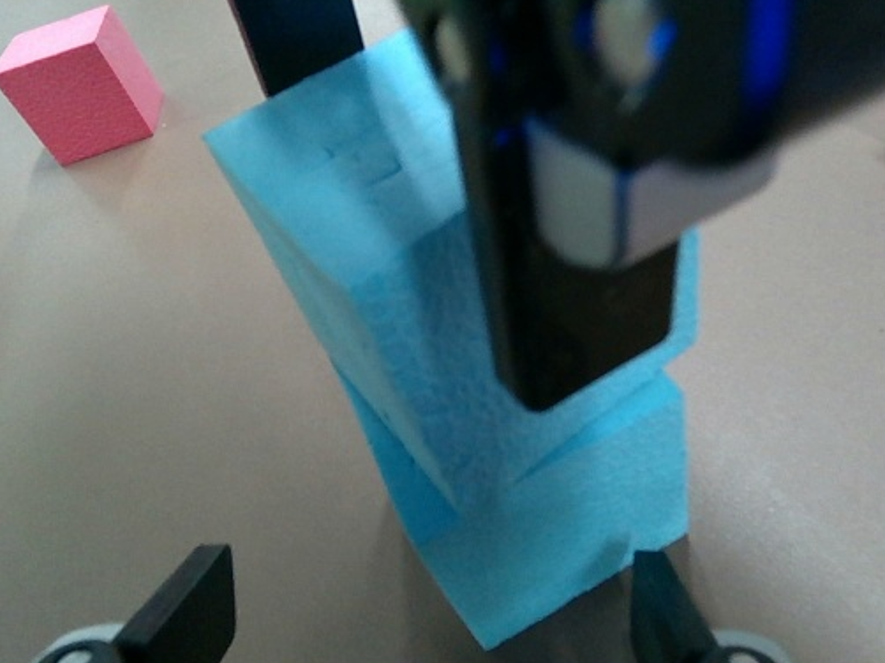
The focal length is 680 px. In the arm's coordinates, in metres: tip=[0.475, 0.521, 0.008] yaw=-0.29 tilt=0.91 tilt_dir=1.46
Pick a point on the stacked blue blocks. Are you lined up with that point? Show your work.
Stacked blue blocks: at (498, 422)
Where the gripper would land if lowered vertically: (439, 564)
Error right in the image: about 0.027 m
Error up in the image: about -0.008 m (as if seen from straight overhead; perspective puts the point's pixel above the landing spot)
Image right, in the arm's axes = (cos(yaw), sin(yaw)) = (cos(-0.29), sin(-0.29)) = (0.958, -0.286)
Image up, in the arm's axes = (-sin(yaw), cos(yaw)) = (0.286, 0.958)
Move = error right * image right + error up * image up = 0.027 * (0.958, -0.286) + (-0.008) * (0.286, 0.958) = (0.024, -0.015) m
Target = tip + move = (0.475, 0.521) + (0.024, -0.015) = (0.499, 0.506) m
Length of the move = sqrt(0.024^2 + (-0.015)^2) = 0.028 m
Lined up (within 0.02 m)? 0.028 >= 0.02, so no
